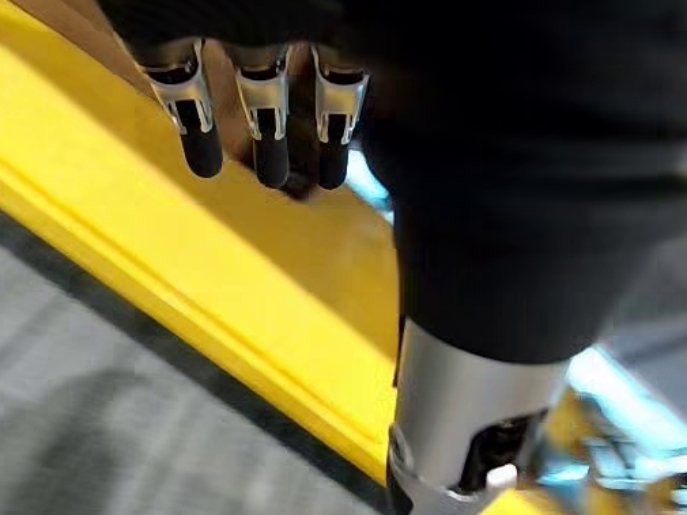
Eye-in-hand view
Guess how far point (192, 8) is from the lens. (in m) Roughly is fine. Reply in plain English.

I'd estimate 0.07 meters.

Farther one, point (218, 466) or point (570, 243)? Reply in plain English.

My answer is point (218, 466).

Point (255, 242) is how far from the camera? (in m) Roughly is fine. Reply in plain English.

Maybe 0.46 meters.

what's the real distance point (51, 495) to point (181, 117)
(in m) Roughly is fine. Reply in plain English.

About 0.45 meters, straight-line.

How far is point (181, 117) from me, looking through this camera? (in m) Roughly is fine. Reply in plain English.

Point (181, 117) sits about 0.15 meters away.

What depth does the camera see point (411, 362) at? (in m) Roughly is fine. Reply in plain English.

It's roughly 0.08 meters from the lens.

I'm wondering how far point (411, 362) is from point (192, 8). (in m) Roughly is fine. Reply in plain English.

Somewhere around 0.08 meters.

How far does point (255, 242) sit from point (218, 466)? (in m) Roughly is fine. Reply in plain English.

Approximately 0.30 meters.

